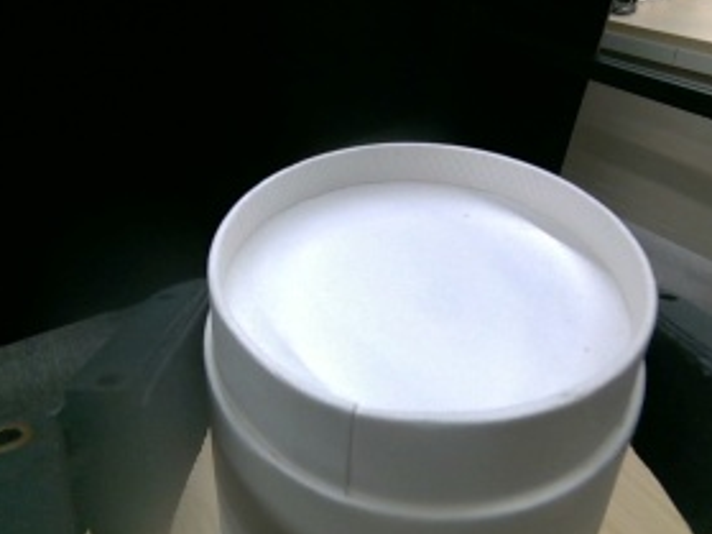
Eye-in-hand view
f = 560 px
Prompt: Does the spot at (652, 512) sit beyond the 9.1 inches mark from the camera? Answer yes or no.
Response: Yes.

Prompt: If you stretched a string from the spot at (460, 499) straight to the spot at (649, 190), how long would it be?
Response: 64.2 inches.

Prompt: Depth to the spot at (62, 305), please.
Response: 32.1 inches.

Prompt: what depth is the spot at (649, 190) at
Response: 58.2 inches.

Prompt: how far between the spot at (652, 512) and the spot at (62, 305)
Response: 30.7 inches.

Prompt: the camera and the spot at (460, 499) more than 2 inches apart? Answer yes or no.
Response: Yes.

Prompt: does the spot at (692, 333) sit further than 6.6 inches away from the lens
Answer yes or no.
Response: No.

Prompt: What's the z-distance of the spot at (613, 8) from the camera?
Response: 58.3 inches.

